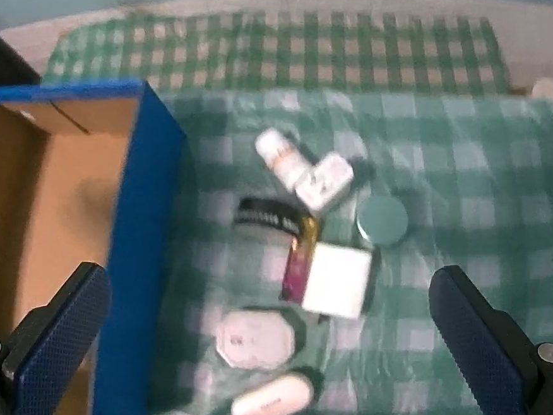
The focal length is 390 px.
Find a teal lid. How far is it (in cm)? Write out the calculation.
Location: (380, 213)
Opposite edges: (356, 220), (408, 220)
Apparent size = 408 - 356 = 52 px
Real size: about 4.5 cm
Distance = focal length * real size / apparent size = 390 * 4.5 / 52 = 33.8 cm
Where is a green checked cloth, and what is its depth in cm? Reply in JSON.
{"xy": [230, 51], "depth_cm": 84.1}
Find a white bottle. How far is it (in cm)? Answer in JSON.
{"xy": [279, 153], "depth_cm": 36.1}
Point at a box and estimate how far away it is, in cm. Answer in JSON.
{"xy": [65, 176], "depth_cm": 39.4}
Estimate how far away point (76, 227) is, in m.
0.366
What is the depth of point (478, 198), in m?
0.323
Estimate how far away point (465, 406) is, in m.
0.246
